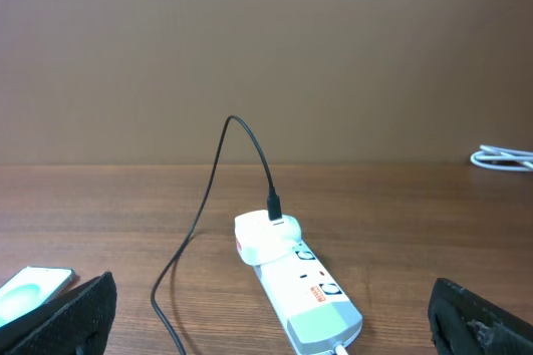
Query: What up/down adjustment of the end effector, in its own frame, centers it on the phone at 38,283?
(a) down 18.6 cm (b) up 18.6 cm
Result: (a)
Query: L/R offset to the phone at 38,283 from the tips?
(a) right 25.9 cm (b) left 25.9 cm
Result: (b)
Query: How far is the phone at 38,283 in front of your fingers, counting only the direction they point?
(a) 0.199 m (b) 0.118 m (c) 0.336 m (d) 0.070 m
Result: (a)
